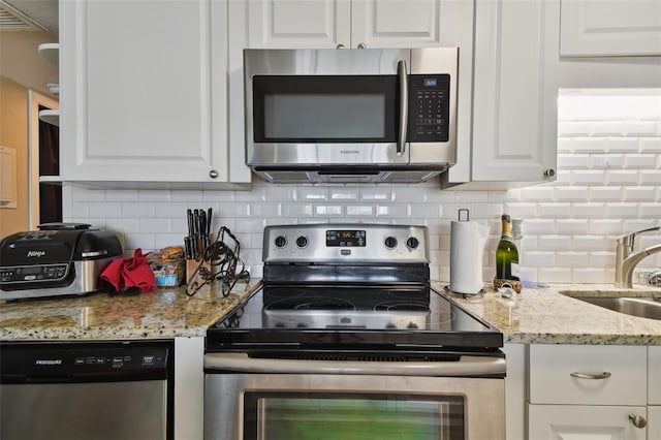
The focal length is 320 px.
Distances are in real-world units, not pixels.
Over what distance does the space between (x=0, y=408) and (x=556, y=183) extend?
2141 mm

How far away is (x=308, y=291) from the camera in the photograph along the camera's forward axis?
1.33 metres

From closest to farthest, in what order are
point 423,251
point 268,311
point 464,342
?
point 464,342 → point 268,311 → point 423,251

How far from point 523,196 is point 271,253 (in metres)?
1.20

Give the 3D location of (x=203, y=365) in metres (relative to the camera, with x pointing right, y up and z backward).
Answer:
(-0.34, -0.39, -0.85)

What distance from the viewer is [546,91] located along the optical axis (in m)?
1.18

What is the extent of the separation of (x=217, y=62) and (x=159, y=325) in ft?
3.12

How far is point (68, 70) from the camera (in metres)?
1.20

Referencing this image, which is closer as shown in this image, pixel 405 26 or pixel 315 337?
pixel 315 337

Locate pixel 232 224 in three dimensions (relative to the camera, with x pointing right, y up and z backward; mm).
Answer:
(-474, -23, -1550)

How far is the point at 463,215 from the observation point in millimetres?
1520

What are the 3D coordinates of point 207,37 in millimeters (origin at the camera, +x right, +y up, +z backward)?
(-467, 690, -1209)

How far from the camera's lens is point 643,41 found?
1.17m

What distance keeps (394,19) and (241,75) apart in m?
0.61

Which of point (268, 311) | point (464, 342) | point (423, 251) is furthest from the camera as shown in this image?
point (423, 251)

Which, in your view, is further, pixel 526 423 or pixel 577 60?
pixel 577 60

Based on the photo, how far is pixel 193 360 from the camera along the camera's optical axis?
87cm

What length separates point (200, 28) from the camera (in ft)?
3.95

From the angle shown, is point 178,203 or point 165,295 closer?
point 165,295

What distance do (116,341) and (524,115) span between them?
5.00 feet

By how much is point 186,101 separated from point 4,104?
190 cm

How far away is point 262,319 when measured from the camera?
0.96 metres

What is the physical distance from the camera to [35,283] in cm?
115
